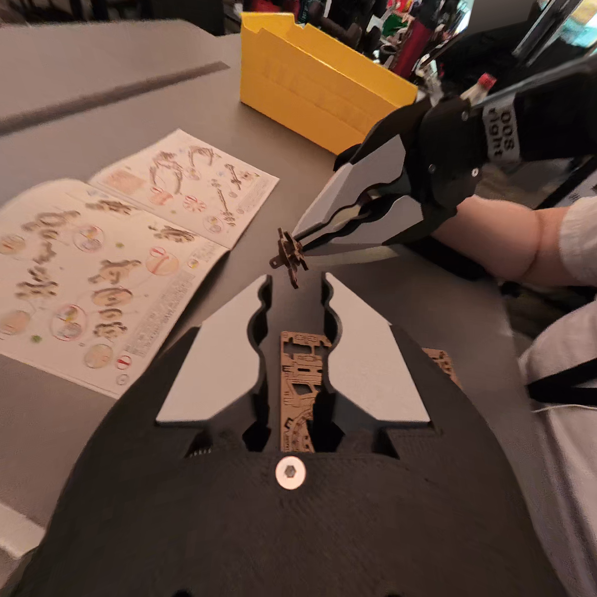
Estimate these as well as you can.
When the surface at (x=416, y=221) and the surface at (x=413, y=585) are compared by distance to the camera, the closer is the surface at (x=413, y=585).
The Euclidean distance from the surface at (x=557, y=53) to the surface at (x=413, y=585) measures 91.5 in.
The camera sees the surface at (x=557, y=53) at a depth of 52.7 in.
When the surface at (x=579, y=472) and the surface at (x=403, y=248) are compared by distance to the camera, the closer is the surface at (x=579, y=472).
The real-world distance between the surface at (x=403, y=248) and the surface at (x=290, y=403) is approximately 10.6 in.
